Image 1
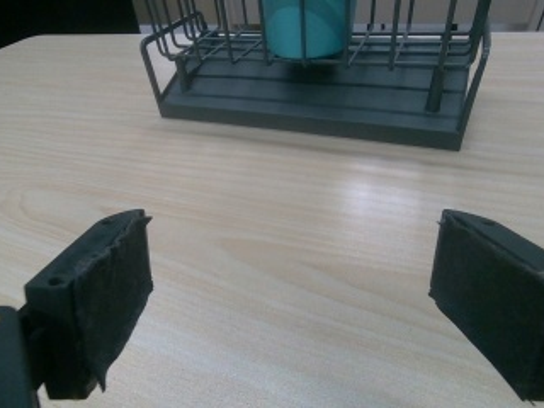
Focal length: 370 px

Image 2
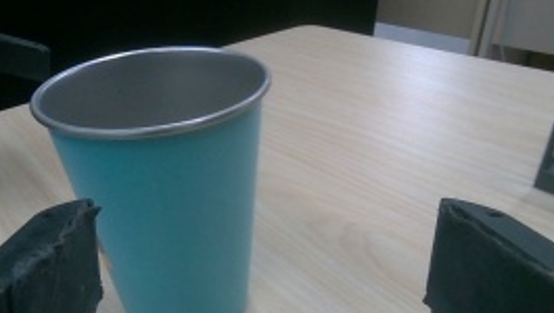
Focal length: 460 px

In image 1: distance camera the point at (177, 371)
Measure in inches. 5.7
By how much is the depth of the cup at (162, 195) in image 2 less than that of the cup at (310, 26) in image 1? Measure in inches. 3.5
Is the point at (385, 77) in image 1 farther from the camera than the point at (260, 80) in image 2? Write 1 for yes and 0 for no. 1
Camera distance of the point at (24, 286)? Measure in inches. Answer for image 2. 2.4
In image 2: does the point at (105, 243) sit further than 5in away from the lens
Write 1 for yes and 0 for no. 1
